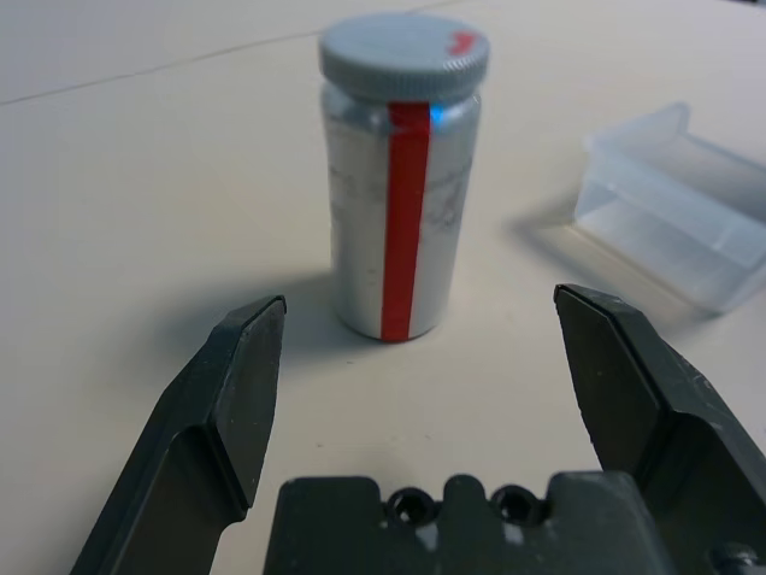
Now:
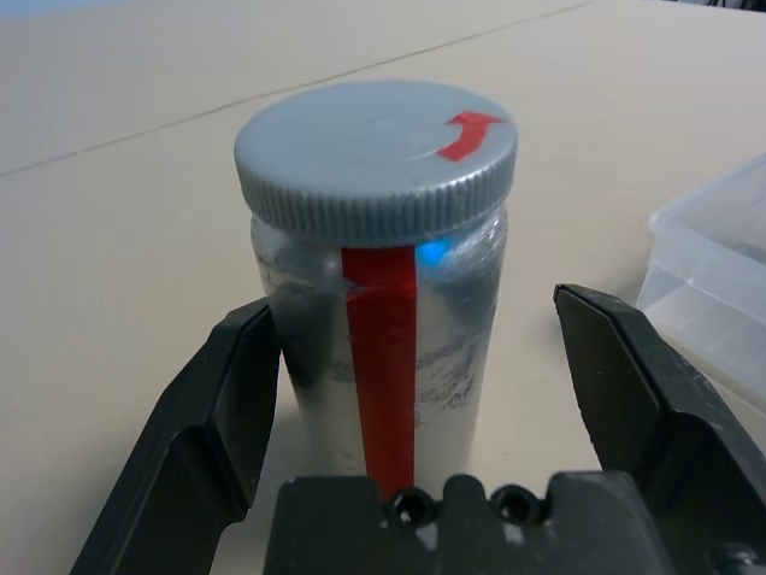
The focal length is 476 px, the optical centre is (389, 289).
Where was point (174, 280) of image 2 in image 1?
[206, 188]
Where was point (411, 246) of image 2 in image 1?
[428, 103]
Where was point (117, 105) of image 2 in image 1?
[130, 44]
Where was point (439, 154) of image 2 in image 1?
[445, 49]
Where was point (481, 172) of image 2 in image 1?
[471, 61]
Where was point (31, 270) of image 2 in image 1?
[80, 175]
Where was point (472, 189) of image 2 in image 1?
[466, 71]
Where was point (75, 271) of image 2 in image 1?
[119, 178]
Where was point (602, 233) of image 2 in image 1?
[560, 170]
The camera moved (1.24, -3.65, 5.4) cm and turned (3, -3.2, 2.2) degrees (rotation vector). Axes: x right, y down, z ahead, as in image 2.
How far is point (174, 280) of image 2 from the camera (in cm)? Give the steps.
Same point in image 1: (206, 188)
Lens distortion: small
Without the rotation = (206, 188) rotated by (-3, 3.2, -2.2) degrees = (234, 222)
Parallax in x = 234 - 174 = 60 px
Pixels from centre = 234 - 389 = -155 px
Depth = (focal length * move right - pixels from centre * move ahead) / parallax = (476 * 1.24 - (-155) * 5.4) / 60 = (590.24 - (-837)) / 60 = 1427.24 / 60 = 23.8 cm
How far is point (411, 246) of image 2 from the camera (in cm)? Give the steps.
Same point in image 1: (428, 103)
Lens distortion: small
Without the rotation = (428, 103) rotated by (-3, 3.2, -2.2) degrees = (447, 128)
Parallax in y = 128 - 246 = -118 px
Pixels from centre = 128 - 289 = -161 px
Depth = (focal length * move down - pixels from centre * move ahead) / parallax = (476 * (-3.65) - (-161) * 5.4) / (-118) = (-1737.4 - (-869.4)) / (-118) = -868 / (-118) = 7.4 cm
